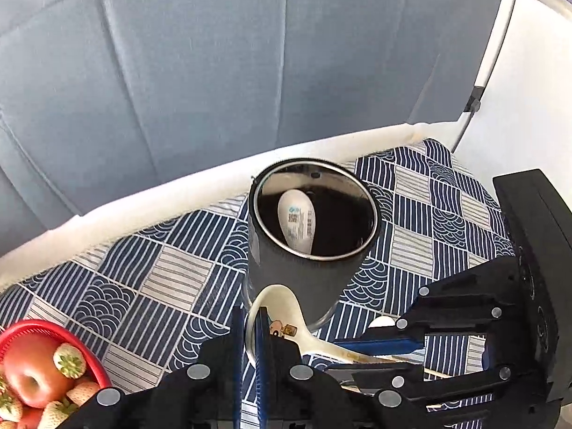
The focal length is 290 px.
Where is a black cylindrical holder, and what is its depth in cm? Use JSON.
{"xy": [347, 215], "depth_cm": 25.2}
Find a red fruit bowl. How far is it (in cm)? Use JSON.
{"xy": [25, 327], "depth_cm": 22.4}
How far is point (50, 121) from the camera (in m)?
0.260
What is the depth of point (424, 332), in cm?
14.4
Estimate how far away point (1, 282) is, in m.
0.402
